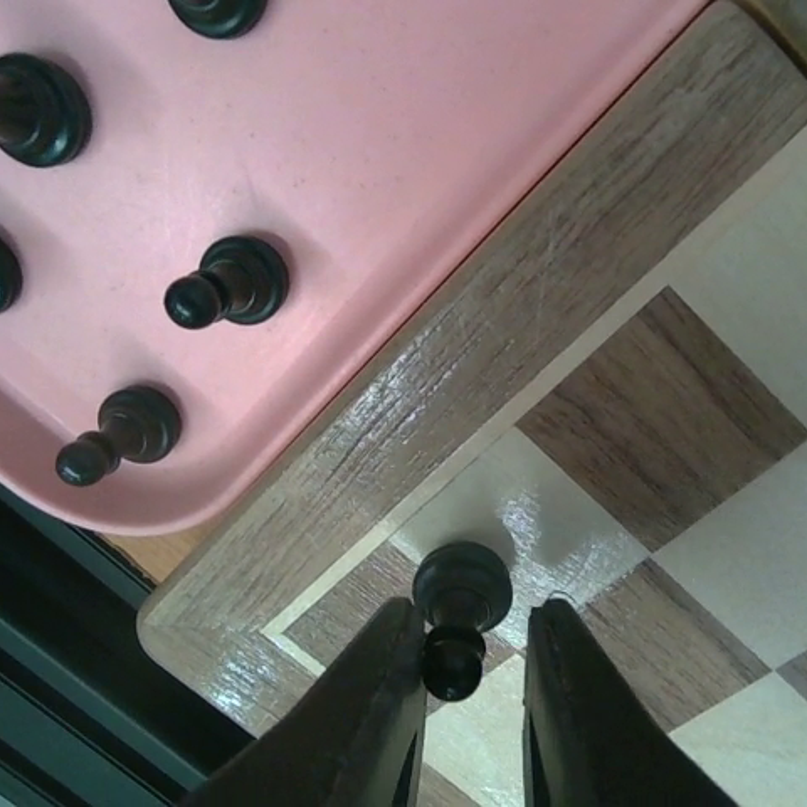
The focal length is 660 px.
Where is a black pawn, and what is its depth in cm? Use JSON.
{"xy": [140, 421], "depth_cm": 12.5}
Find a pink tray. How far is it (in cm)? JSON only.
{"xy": [370, 133], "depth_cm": 10.7}
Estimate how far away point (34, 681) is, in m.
0.170
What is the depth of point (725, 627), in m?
0.107
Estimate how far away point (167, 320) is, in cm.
12.4
